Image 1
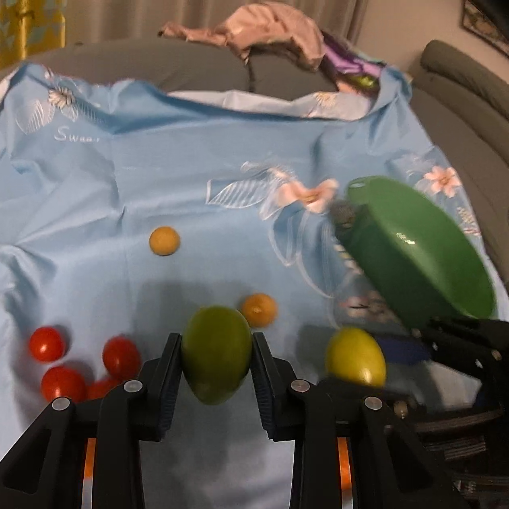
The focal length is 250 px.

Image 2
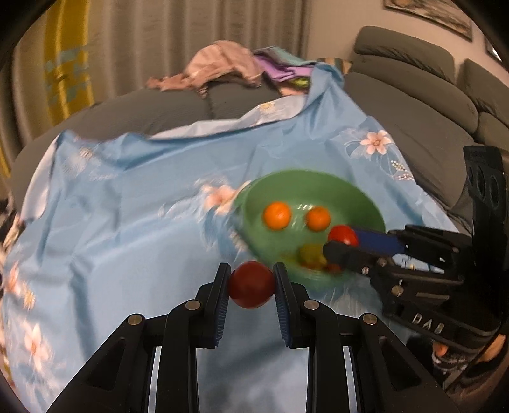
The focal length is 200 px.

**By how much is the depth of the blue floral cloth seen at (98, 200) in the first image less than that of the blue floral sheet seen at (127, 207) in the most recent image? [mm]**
130 mm

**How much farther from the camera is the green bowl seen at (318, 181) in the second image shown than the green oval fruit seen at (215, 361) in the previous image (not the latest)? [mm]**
232 mm

